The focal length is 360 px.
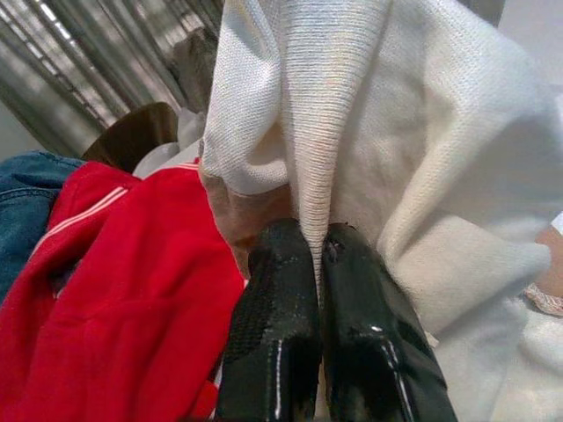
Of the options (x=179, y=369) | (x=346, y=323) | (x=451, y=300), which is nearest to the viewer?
(x=346, y=323)

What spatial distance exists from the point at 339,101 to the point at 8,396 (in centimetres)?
23.0

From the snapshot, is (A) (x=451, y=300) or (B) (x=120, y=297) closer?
(A) (x=451, y=300)

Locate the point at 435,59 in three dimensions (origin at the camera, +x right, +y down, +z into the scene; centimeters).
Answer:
(3.1, -3.1, 7.2)

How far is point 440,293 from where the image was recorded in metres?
0.083

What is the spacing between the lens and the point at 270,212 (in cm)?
10.1

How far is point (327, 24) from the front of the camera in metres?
0.072

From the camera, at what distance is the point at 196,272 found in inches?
8.60

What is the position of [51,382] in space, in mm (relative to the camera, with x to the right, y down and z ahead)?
(-117, 86, 177)

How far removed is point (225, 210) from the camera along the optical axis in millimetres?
107

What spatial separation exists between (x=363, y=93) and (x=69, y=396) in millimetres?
191

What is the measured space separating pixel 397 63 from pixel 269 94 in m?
0.029

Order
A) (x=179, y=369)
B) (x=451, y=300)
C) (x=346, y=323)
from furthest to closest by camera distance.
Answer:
(x=179, y=369), (x=451, y=300), (x=346, y=323)

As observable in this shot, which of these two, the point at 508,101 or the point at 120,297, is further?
the point at 120,297

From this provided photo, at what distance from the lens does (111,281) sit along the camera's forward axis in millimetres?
200

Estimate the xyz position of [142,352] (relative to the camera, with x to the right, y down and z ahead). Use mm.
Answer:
(-71, 72, 178)

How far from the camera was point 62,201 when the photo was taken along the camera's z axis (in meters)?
0.310

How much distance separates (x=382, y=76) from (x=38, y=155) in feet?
1.234

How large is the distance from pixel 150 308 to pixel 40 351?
0.064m

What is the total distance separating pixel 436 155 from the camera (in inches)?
2.93

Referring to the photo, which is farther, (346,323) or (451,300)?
(451,300)

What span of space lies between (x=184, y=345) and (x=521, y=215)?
168 mm

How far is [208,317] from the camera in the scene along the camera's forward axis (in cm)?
20.3
